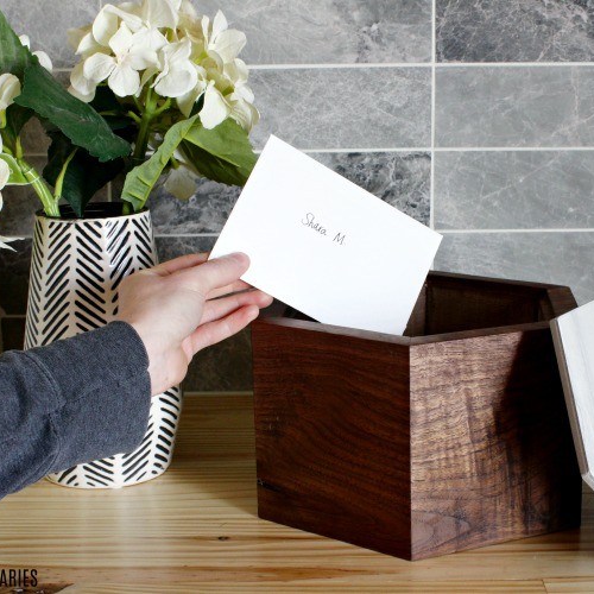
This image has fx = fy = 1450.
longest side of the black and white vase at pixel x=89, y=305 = 23.6 centimetres
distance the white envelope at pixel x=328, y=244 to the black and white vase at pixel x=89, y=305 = 20.9 centimetres
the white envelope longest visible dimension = 16.5 centimetres
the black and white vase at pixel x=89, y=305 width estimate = 12.5 centimetres
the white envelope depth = 117.6 centimetres
